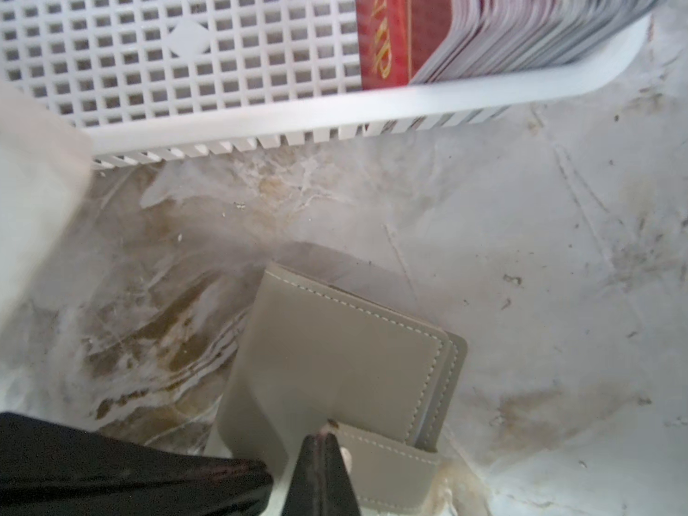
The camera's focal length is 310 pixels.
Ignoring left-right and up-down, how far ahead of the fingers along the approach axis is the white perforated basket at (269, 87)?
approx. 7.8 centimeters

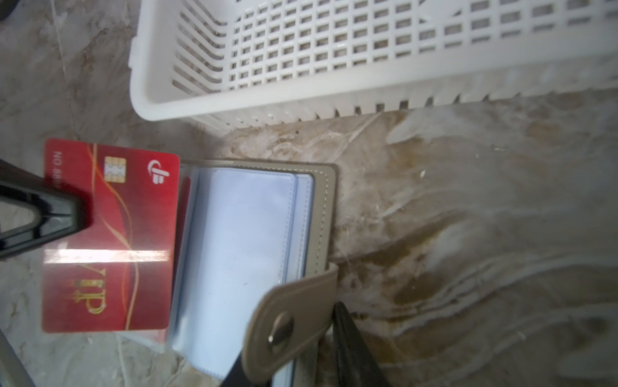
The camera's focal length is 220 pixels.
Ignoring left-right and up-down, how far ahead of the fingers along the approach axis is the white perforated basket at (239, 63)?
approx. 8.8 centimeters

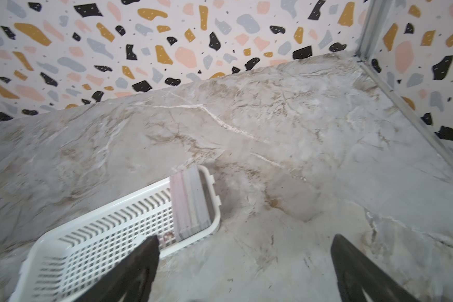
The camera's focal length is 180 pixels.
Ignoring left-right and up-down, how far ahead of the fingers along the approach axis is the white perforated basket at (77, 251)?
approx. 11.4 centimeters

